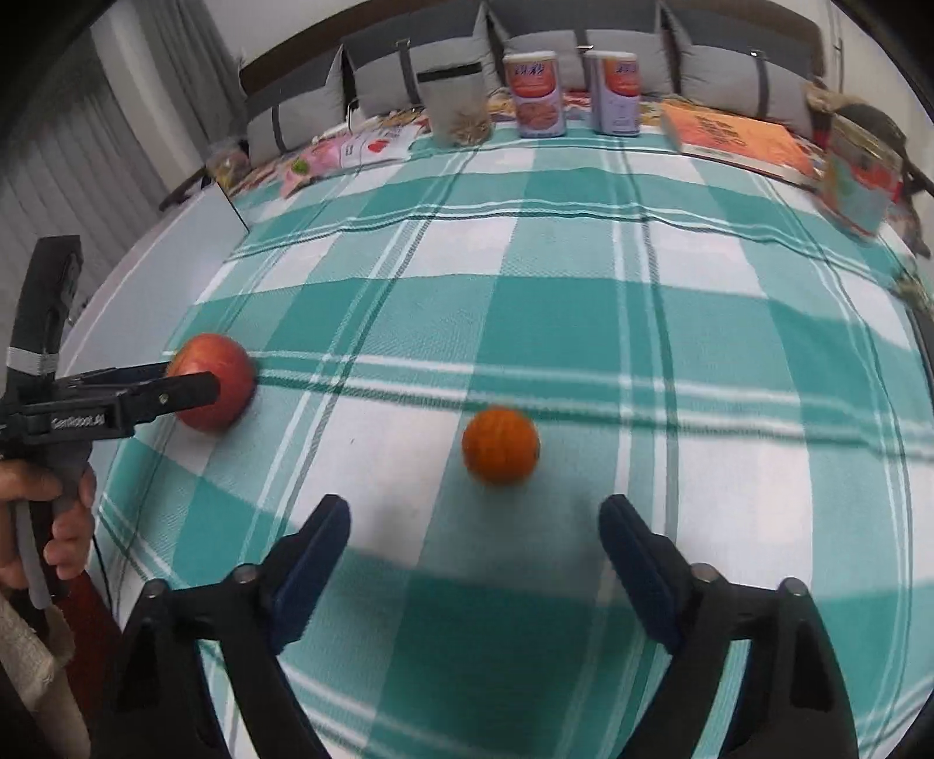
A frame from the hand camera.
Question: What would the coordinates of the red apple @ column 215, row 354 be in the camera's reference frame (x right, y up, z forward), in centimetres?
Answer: (-16.1, 3.0, 18.3)

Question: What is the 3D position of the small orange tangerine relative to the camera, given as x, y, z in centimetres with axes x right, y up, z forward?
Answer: (1.1, -1.4, 13.7)

